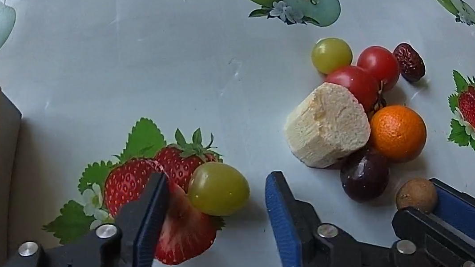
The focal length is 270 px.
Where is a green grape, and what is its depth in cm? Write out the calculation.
Pixel: (219, 188)
Edge pixels: (190, 180), (248, 199)
Size in the image = √((248 − 190)² + (199 − 180)²) = 61 px
Real size ≈ 2.7 cm
Depth = focal length × real size / size in the image = 270 × 2.7 / 61 = 12.0 cm
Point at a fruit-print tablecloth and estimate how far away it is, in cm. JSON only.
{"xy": [141, 17], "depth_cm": 16.2}
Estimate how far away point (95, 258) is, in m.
0.062
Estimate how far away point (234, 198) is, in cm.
11.1
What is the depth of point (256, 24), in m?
0.172
